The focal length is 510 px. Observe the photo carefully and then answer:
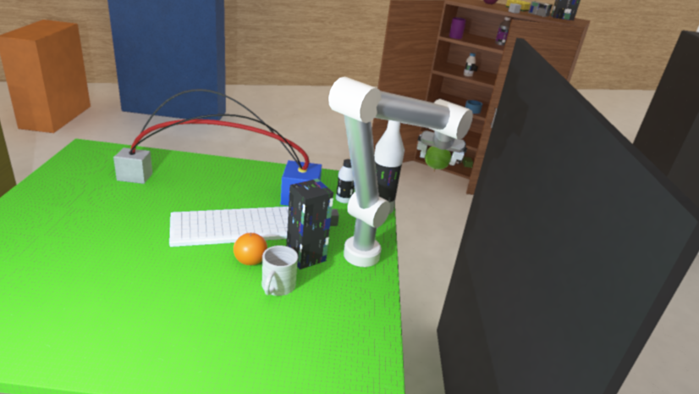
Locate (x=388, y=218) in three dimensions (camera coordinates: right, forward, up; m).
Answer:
(0.105, 1.398, -0.058)

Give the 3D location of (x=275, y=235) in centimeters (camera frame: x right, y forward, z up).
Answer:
(-18.2, 124.7, -9.6)

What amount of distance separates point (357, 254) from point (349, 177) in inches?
11.31

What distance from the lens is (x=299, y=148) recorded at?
4.404ft

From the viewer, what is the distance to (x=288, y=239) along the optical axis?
1.178 meters

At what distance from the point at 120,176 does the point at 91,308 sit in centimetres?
50.9

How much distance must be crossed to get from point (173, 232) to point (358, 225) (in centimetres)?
44.4

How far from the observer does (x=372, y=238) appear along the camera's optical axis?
3.888 feet

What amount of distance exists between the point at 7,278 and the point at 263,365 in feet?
1.894

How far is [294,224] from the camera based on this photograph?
113.8 cm

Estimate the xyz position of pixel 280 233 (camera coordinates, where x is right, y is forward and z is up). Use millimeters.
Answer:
(-171, 1256, -90)

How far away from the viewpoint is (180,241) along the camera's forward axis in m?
1.185

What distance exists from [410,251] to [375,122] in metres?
0.853

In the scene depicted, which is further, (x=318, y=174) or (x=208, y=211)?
(x=318, y=174)

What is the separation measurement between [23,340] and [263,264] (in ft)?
1.485

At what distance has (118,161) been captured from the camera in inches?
54.16

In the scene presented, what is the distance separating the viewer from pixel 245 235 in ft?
3.744

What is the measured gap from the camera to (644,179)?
0.719 meters

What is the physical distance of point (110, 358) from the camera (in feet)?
2.937
